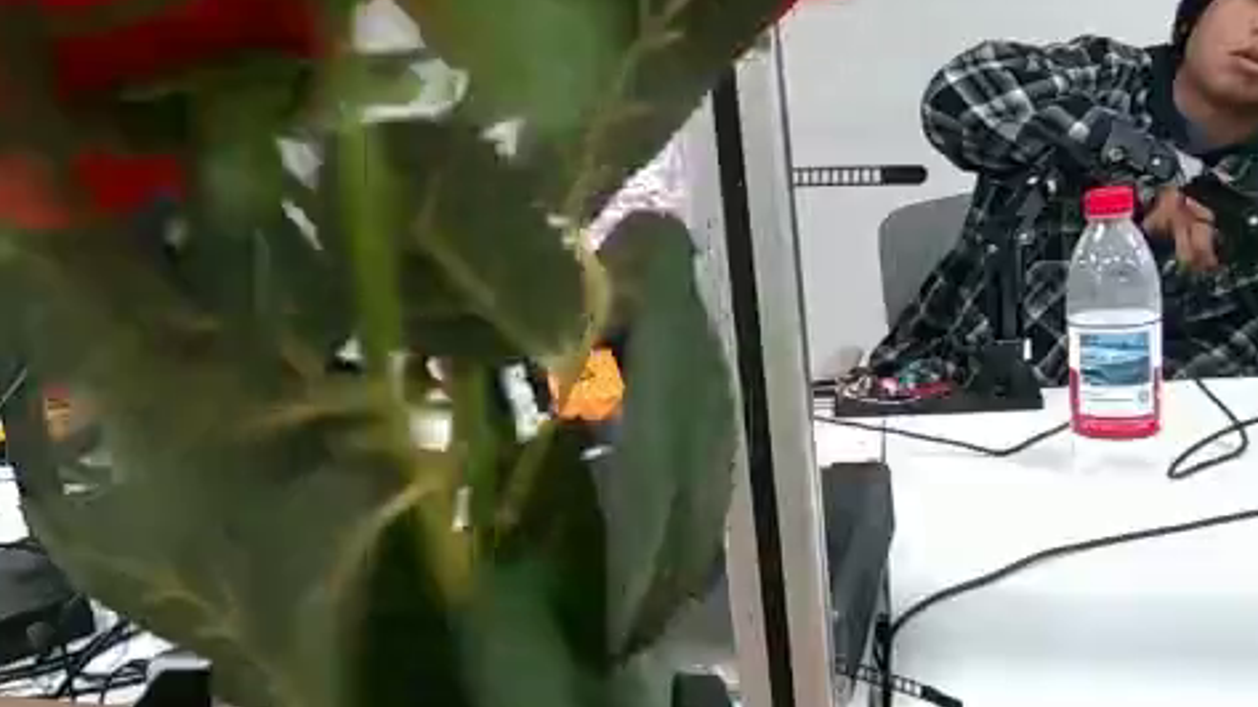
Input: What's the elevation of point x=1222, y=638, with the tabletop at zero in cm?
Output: 0.0
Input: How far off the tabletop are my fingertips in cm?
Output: 22.4
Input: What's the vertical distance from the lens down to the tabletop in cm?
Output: 30.1
